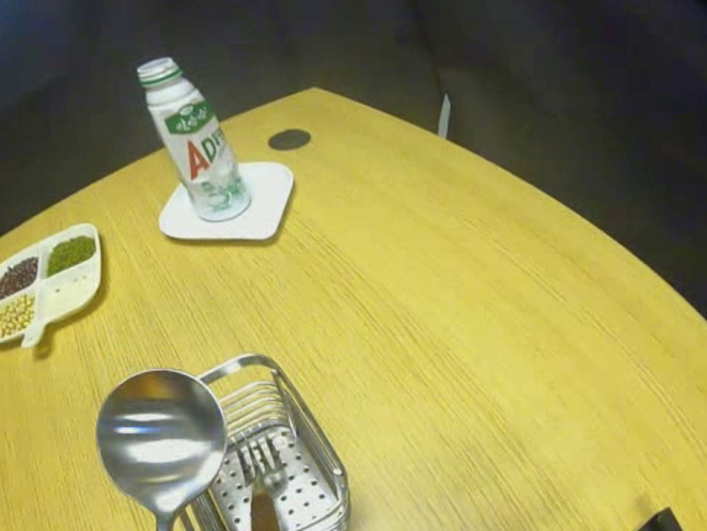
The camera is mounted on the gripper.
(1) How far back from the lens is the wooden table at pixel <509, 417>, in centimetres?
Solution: 28.4 centimetres.
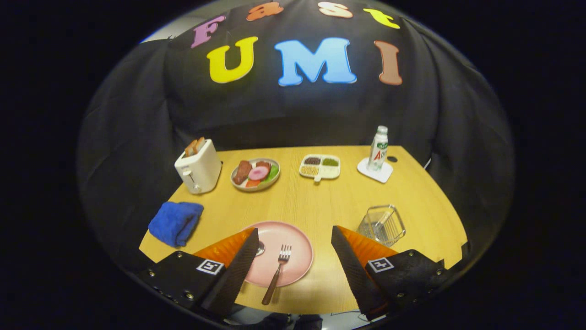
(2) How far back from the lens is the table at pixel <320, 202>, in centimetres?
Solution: 42.6 centimetres.
